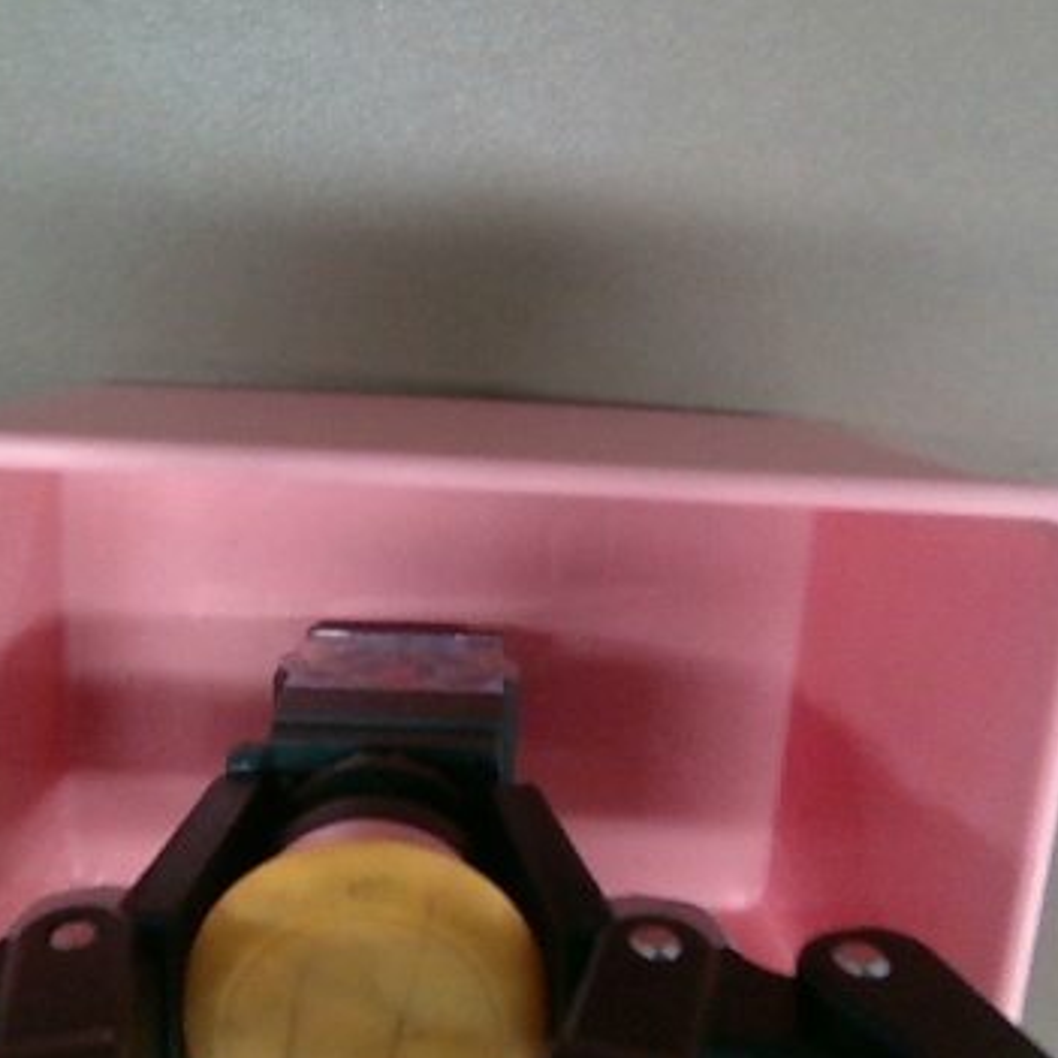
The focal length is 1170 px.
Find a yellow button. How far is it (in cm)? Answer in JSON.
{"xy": [366, 975], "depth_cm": 11.5}
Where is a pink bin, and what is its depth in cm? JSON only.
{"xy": [800, 643], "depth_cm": 20.3}
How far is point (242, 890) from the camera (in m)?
0.118
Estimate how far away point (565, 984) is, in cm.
11.3
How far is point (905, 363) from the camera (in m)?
0.195
